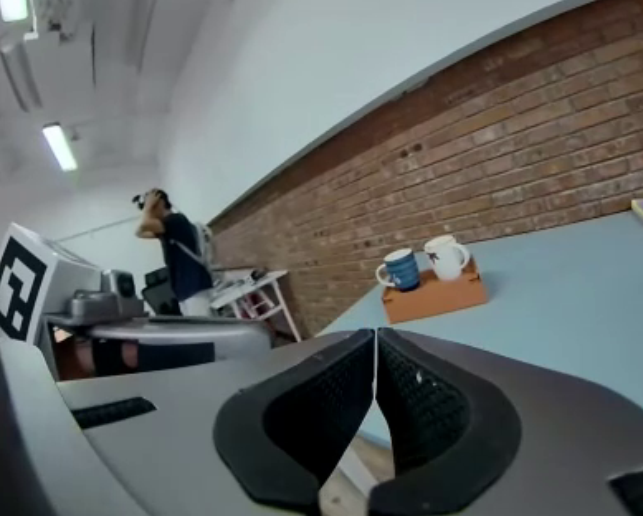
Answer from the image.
Operator: What is the depth value of the point at x=261, y=227 (cm)?
Robot: 205.4
Operator: What distance is the point at x=227, y=250 from the camera at (cm)?
Robot: 291.8
Operator: whats closer to the camera the point at x=316, y=270 or the point at x=423, y=300
Robot: point at x=423, y=300
Operator: Can you see whether the point at x=419, y=27 or the point at x=554, y=359 is farther from the camera?
Robot: point at x=419, y=27
